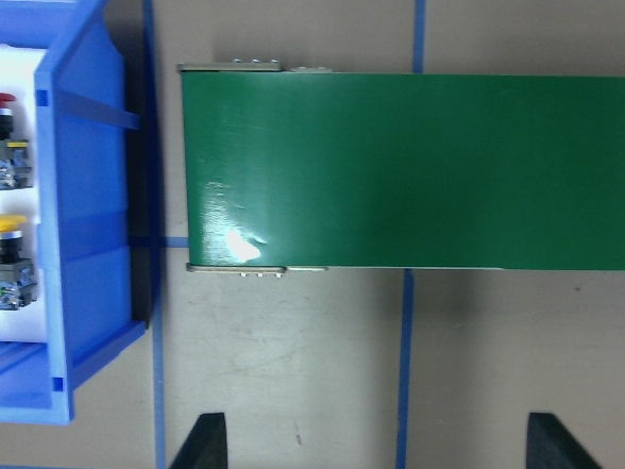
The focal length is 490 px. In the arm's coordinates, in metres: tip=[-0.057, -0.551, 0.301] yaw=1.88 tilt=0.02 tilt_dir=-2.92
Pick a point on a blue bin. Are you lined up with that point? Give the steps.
Blue bin: pixel (81, 118)
Spot straight below the gripper: (358, 277)
Gap right in the picture ≈ -0.198 m
Gap up in the picture ≈ 0.136 m
Picture right, in the arm's axes = (cos(yaw), sin(yaw)) = (cos(1.88), sin(1.88)) = (-0.304, 0.953)
Picture up, in the arm's axes = (-sin(yaw), cos(yaw)) = (-0.953, -0.304)
Move = gap right · picture right + gap up · picture up = -0.198 · (-0.304, 0.953) + 0.136 · (-0.953, -0.304) = (-0.069, -0.230) m
Target = tip + move = (-0.057, -0.551) + (-0.069, -0.230) = (-0.126, -0.781) m
Length of the move = √((-0.069)² + (-0.230)²) = 0.240 m
Lined up (within 0.02 m)? 0.240 ≥ 0.02, so no
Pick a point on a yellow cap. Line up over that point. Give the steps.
Yellow cap: pixel (11, 222)
Spot straight below the gripper: (358, 277)
Gap right in the picture ≈ -0.286 m
Gap up in the picture ≈ 0.061 m
Picture right, in the arm's axes = (cos(yaw), sin(yaw)) = (cos(1.88), sin(1.88)) = (-0.304, 0.953)
Picture up, in the arm's axes = (-sin(yaw), cos(yaw)) = (-0.953, -0.304)
Move = gap right · picture right + gap up · picture up = -0.286 · (-0.304, 0.953) + 0.061 · (-0.953, -0.304) = (0.029, -0.291) m
Target = tip + move = (-0.057, -0.551) + (0.029, -0.291) = (-0.028, -0.842) m
Length of the move = √(0.029² + (-0.291)²) = 0.292 m
Lined up to begin with (within 0.02 m)? 0.292 ≥ 0.02, so no
